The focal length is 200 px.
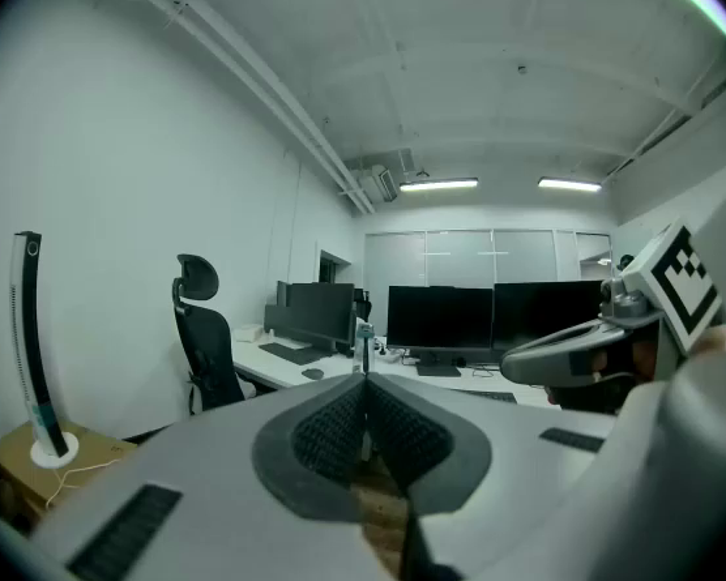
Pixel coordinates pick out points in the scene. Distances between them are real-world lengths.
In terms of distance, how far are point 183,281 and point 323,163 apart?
2.334m

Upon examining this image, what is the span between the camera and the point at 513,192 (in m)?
2.865

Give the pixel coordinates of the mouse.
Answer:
[315, 375]

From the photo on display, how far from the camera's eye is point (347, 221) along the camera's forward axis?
12.567 ft

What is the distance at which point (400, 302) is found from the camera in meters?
1.008

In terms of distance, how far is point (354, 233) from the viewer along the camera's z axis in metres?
4.033

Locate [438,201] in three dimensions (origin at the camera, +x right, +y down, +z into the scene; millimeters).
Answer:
(1446, -1693, 3426)

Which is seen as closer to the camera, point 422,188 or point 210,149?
point 210,149

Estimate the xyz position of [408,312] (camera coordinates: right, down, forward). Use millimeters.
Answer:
(231, 115, 998)

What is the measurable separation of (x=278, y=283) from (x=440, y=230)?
2983 millimetres

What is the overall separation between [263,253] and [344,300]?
4.158 feet

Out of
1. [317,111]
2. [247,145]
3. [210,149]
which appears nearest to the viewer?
[210,149]

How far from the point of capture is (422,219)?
3536 millimetres

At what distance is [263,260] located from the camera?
185.7 centimetres

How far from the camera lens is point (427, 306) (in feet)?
3.231

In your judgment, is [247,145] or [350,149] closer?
[247,145]

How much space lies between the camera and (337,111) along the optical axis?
211.0cm

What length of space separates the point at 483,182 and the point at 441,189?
826 millimetres
